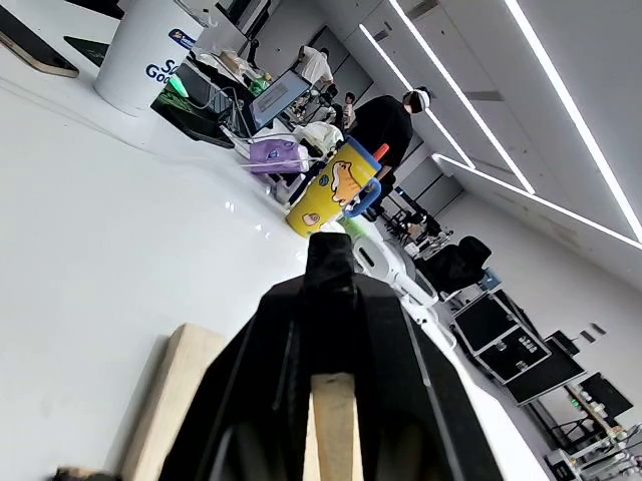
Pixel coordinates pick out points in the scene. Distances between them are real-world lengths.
Input: Tell me how far it is between the spot at pixel x=217, y=143 and the spot at pixel x=192, y=157. No need to be exact.
Output: I'd say 16 centimetres.
Input: If you measured straight from the spot at pixel x=96, y=120 to the spot at pixel x=203, y=83 with a ruler, what would you get? No need to be exact.
Output: It comes to 65 centimetres.
Input: Give the depth of the spot at pixel x=192, y=157 relative to the camera. No need to be exact.
Output: 50 centimetres or so.
Input: In terms of depth, which comes first from the camera: the spot at pixel x=65, y=256 or the spot at pixel x=96, y=120?
Output: I'd say the spot at pixel x=65, y=256.
Input: what is distance of the spot at pixel x=93, y=429 to the camera
No need to be exact.
Output: About 15 centimetres.
Input: I want the one farther from the camera, the spot at pixel x=203, y=83 or the spot at pixel x=116, y=286.
Output: My answer is the spot at pixel x=203, y=83.
